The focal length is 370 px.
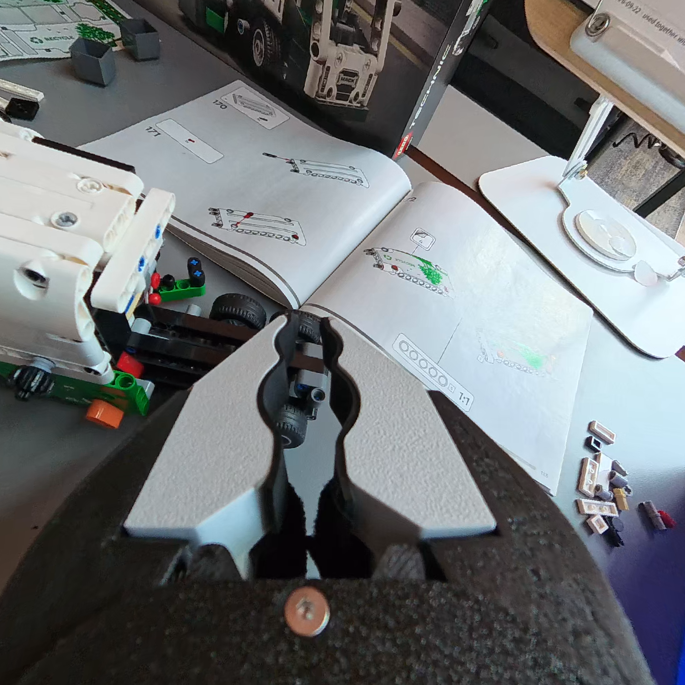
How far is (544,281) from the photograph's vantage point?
317mm

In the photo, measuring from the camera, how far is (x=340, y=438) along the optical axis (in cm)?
8.1

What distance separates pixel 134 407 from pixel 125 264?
0.070 m

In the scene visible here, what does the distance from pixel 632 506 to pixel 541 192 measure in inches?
11.73

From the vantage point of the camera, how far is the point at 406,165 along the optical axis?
0.357 meters

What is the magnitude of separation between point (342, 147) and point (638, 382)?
0.300m

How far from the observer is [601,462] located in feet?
0.795

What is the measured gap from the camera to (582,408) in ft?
0.874

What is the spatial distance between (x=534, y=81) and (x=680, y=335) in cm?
105.3

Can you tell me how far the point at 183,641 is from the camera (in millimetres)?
43

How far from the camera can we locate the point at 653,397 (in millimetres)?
295

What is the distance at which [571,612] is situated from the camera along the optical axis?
54 mm

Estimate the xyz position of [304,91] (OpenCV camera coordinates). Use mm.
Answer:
(-37, -221, 332)

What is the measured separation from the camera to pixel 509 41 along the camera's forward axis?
1070mm

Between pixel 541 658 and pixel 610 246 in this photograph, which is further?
pixel 610 246

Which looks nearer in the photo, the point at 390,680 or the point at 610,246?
the point at 390,680

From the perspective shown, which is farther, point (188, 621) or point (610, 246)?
point (610, 246)

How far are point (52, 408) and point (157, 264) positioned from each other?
101 mm

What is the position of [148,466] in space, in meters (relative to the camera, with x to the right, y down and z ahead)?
(-0.040, 0.025, 0.071)

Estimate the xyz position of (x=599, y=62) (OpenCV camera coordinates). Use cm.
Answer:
(15.6, -17.2, 24.9)

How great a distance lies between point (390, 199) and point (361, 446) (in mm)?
264
